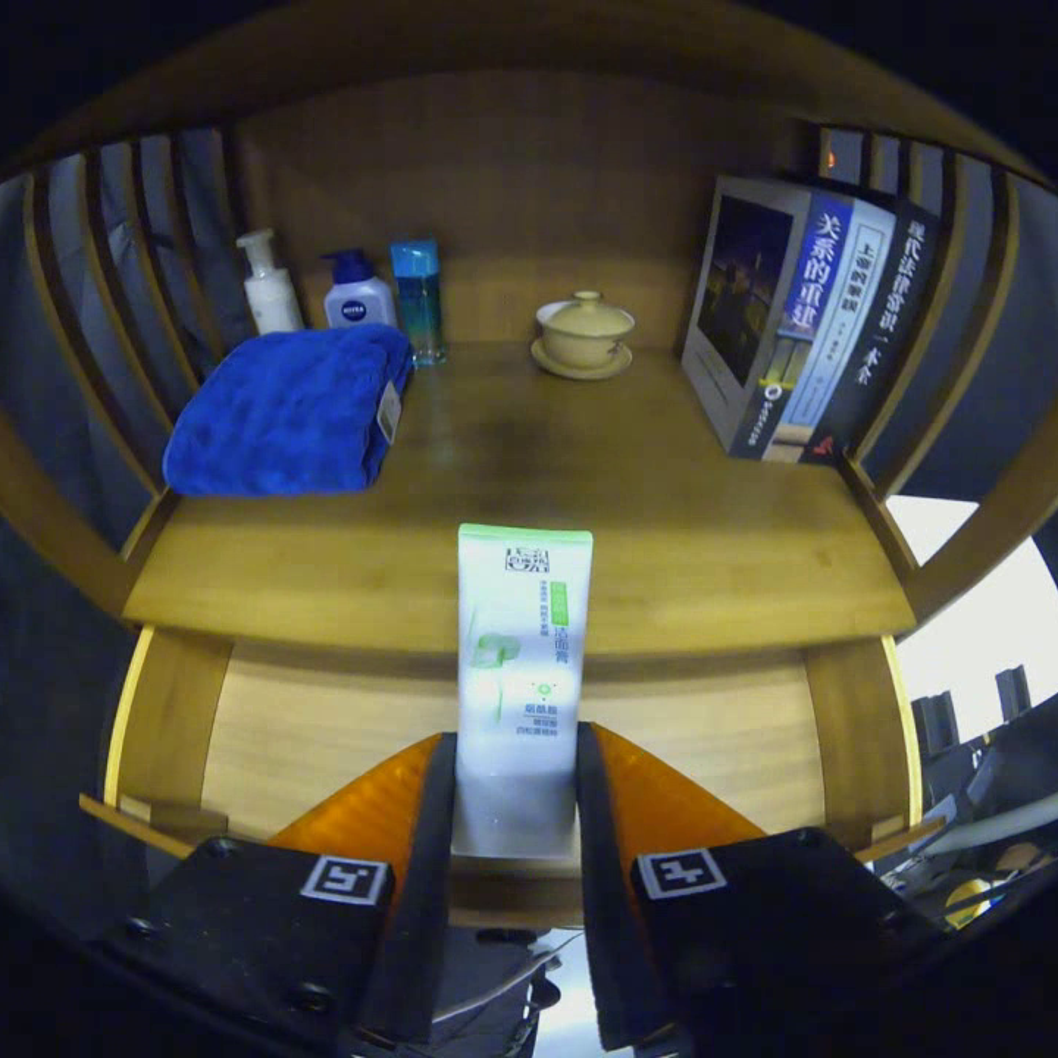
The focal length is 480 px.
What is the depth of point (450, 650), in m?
0.260
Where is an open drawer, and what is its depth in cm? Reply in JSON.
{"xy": [297, 735], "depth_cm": 34.0}
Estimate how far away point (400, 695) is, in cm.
36.6
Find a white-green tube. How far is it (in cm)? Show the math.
Pixel: (525, 661)
Endpoints: (459, 690), (579, 697)
Size in pixels = sqrt((579 - 459)**2 + (697 - 690)**2) = 120 px
True size ~ 3.4 cm
Depth = focal length * true size / size in pixels = 480 * 3.4 / 120 = 13.6 cm
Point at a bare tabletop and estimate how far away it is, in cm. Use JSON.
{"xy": [679, 485], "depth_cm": 34.2}
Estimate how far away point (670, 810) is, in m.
0.087
